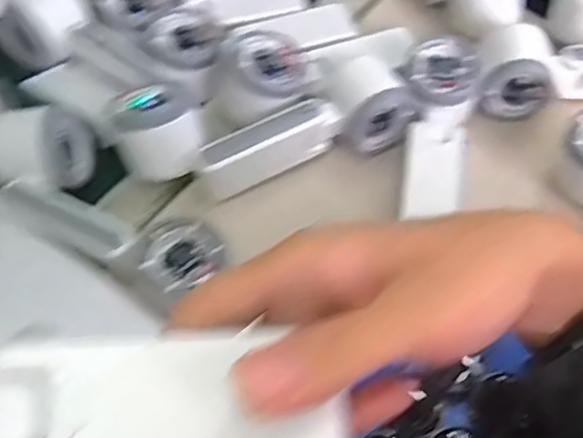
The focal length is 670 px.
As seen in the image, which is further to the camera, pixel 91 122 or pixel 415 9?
pixel 415 9

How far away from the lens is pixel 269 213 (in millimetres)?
500

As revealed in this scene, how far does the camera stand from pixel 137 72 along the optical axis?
20.96 inches

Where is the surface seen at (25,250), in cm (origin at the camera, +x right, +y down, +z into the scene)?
(-17.3, 2.2, 45.8)

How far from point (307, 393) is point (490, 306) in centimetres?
7.1

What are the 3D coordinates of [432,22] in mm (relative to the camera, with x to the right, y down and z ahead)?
(126, -172, 596)

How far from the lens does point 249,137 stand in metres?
0.486

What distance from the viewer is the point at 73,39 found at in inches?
21.82

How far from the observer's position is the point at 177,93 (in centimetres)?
49.3

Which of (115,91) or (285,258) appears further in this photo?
(115,91)

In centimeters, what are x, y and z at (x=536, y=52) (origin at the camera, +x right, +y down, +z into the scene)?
(19.4, -13.0, 52.1)

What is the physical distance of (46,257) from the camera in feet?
1.496

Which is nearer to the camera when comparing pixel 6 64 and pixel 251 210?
pixel 251 210

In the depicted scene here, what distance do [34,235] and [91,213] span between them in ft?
0.139

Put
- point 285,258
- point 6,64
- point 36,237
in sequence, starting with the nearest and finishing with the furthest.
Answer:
point 285,258, point 36,237, point 6,64

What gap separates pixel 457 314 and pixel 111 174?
1.242ft

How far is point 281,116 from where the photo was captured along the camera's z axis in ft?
1.604

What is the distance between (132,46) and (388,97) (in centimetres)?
20.0

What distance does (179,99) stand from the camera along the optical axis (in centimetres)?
49.2

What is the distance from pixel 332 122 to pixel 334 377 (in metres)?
0.340

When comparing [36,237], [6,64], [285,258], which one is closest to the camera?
[285,258]

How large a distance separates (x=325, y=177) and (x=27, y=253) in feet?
0.697

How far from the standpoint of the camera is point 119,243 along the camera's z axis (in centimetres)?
44.7
